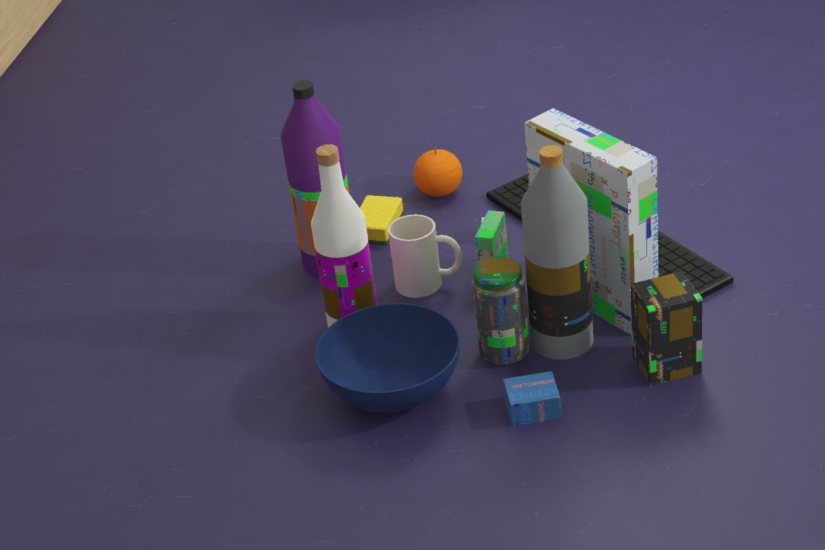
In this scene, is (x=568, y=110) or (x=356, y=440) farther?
(x=568, y=110)

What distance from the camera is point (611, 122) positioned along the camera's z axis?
2685 millimetres

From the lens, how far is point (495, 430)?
2.05m

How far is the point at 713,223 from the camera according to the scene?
2401 millimetres

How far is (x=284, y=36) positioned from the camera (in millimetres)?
3095

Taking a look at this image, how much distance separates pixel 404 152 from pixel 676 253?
0.57 meters

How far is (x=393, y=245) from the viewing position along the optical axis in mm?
2284

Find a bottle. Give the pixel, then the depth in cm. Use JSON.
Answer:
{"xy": [557, 260], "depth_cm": 206.7}

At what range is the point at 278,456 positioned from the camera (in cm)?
205.6

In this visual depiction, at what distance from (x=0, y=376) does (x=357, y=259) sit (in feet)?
1.83

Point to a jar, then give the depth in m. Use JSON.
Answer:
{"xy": [500, 310], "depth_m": 2.105}

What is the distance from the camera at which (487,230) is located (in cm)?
228.5

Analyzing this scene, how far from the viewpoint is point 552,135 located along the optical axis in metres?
2.14

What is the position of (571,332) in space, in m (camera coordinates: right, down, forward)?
(0.218, 0.079, 2.137)

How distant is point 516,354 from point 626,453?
0.781ft

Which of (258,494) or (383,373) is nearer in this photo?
(258,494)

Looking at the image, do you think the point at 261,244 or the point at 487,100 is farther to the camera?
the point at 487,100

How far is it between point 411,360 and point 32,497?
1.790 feet

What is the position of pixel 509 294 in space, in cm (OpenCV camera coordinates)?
(13.0, 2.6, 209.3)
